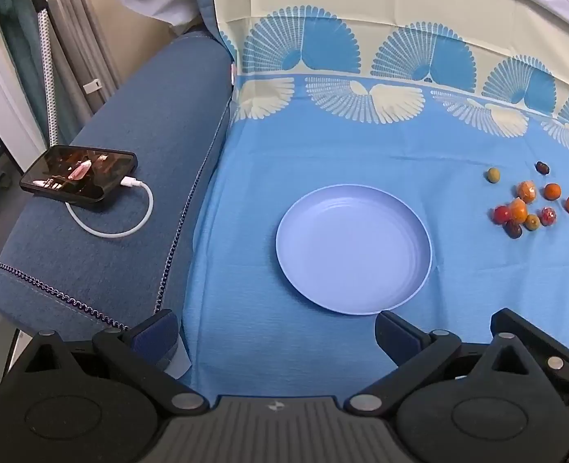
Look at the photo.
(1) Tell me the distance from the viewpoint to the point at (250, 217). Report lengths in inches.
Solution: I'd say 17.1 in.
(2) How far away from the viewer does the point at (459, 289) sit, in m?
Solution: The depth is 0.334 m.
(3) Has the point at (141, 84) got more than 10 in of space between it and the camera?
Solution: Yes
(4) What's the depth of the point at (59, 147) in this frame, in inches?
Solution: I'd estimate 12.0 in.
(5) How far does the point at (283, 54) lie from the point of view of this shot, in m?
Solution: I'd estimate 0.591 m.
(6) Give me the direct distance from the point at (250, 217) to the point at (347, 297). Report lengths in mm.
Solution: roughly 181 mm
